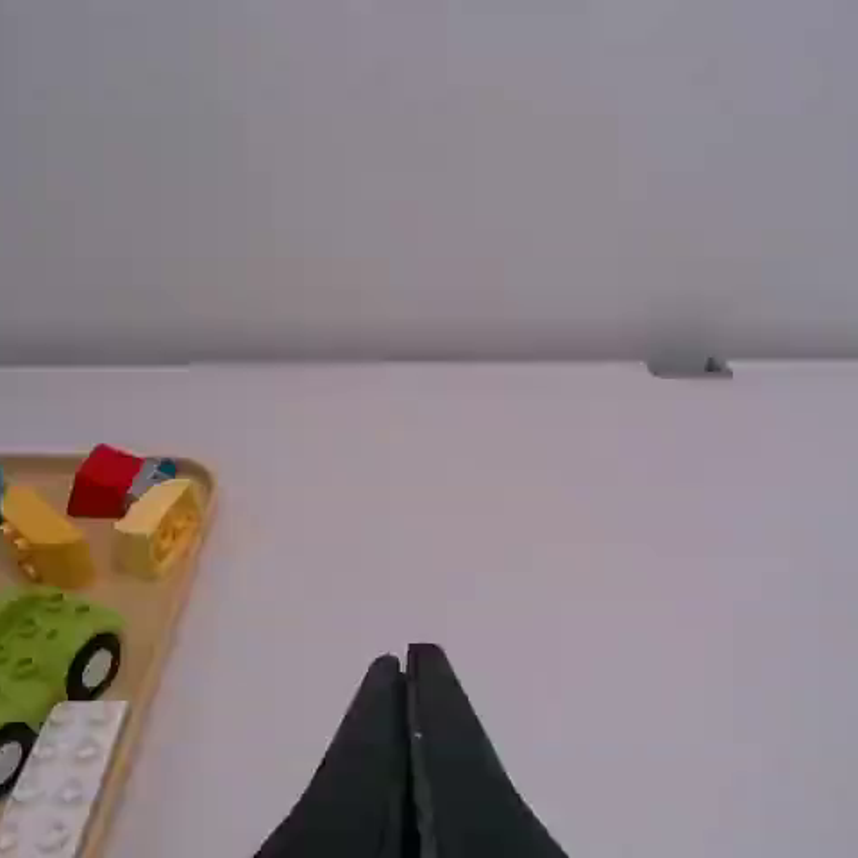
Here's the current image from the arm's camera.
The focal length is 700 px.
Question: What gripper opening do I need for the pale yellow block?
Answer: around 3.7 cm

Question: Length of the straight line joining the pale yellow block near (159, 526) and the white studded plate near (56, 778)?
Answer: around 12.5 cm

Question: Estimate the actual length of the pale yellow block.
Answer: around 5.8 cm

